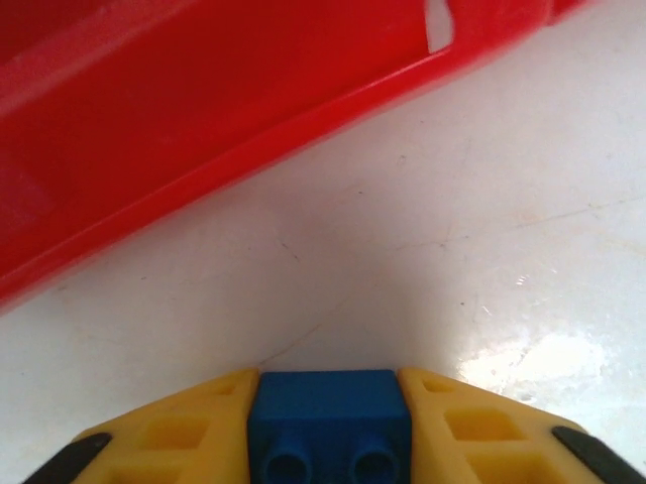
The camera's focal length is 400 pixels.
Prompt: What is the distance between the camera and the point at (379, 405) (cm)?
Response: 7.4

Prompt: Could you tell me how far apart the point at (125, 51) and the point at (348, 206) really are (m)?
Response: 0.056

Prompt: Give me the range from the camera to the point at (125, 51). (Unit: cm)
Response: 8.1

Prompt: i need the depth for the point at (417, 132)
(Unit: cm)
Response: 8.5

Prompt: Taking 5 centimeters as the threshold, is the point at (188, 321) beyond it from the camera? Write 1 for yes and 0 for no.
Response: 1

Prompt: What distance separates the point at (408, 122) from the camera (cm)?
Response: 8.4

